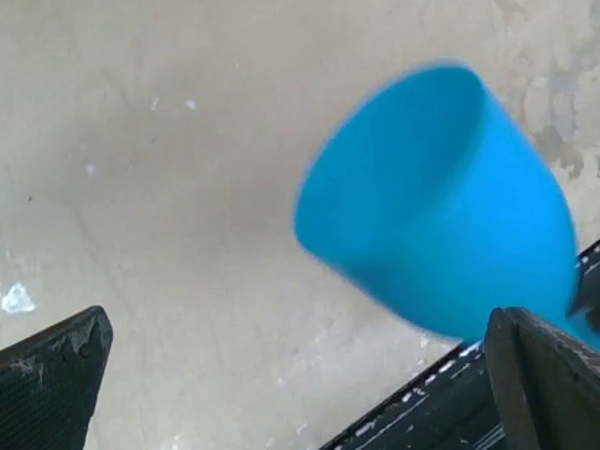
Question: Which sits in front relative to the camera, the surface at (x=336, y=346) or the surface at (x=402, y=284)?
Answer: The surface at (x=402, y=284).

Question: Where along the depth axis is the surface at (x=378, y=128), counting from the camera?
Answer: Roughly 22 cm.

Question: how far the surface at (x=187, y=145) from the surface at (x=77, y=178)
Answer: Roughly 7 cm.

